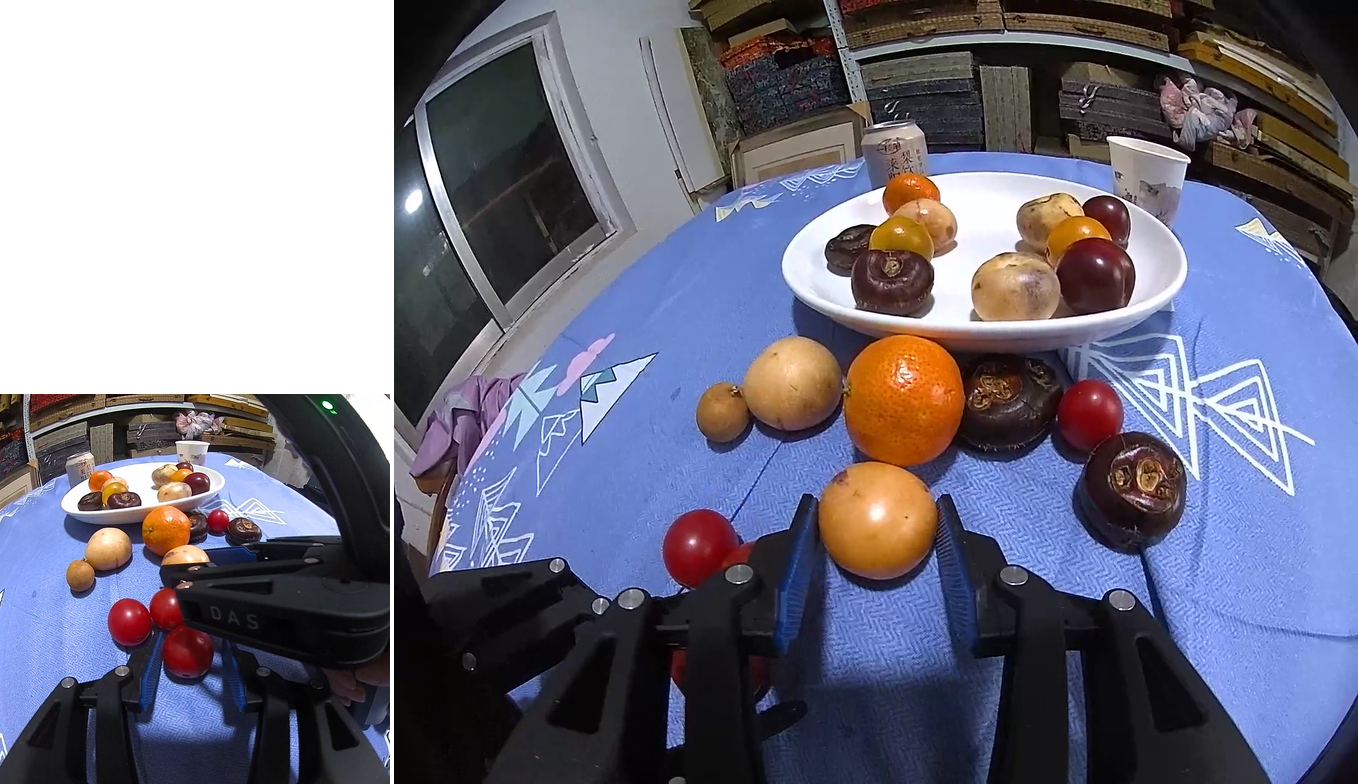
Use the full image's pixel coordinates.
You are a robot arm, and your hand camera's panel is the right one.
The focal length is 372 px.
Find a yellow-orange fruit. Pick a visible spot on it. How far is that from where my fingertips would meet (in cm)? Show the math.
Where the fingertips would meet: at (881, 513), depth ≈ 12.9 cm
Yellow-orange fruit: at (876, 518), depth ≈ 10.3 cm
Forward = object depth − fingertip depth = 10.3 − 12.9 = -2.6 cm
Right of the fingertips ≈ -0.1 cm
Down from the fingertips ≈ -0.6 cm
Straight-line distance = √(forward² + right² + down²) = √((-2.6)² + (-0.1)² + (-0.6)²) = 2.7 cm
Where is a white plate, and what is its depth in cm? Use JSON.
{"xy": [956, 328], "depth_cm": 12.7}
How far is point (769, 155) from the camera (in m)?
1.17
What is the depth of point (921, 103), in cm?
94.2
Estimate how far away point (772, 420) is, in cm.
15.6
